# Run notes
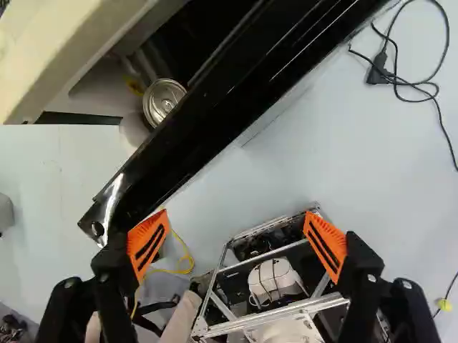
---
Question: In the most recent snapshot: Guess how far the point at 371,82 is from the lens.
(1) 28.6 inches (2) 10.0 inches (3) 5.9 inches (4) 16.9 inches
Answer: 1

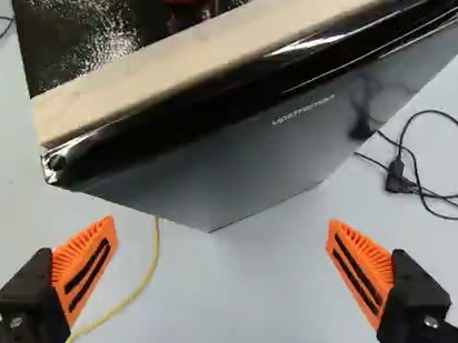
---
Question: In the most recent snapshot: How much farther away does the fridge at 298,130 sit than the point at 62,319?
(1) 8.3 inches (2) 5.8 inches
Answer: 1

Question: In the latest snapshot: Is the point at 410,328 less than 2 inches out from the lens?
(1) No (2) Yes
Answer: 1

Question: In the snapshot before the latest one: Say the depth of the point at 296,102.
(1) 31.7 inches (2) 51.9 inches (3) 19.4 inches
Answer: 1

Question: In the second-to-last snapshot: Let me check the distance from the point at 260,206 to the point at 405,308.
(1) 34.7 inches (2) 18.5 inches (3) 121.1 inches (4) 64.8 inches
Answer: 1

